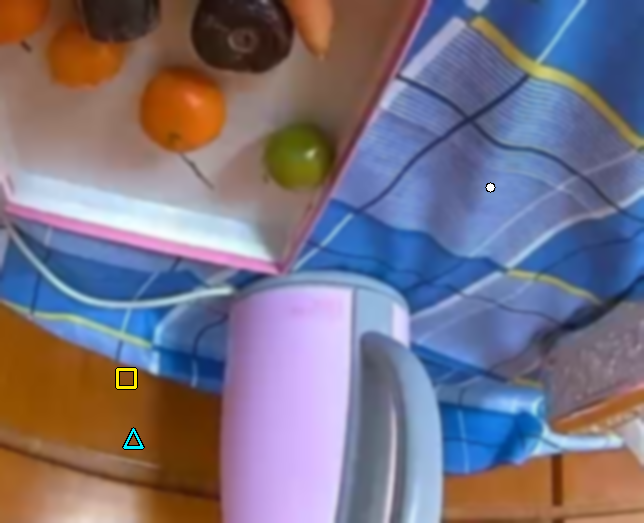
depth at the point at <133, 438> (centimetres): 53.6
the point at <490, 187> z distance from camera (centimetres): 31.7
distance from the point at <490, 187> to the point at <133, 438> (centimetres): 40.8
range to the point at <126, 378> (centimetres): 55.5
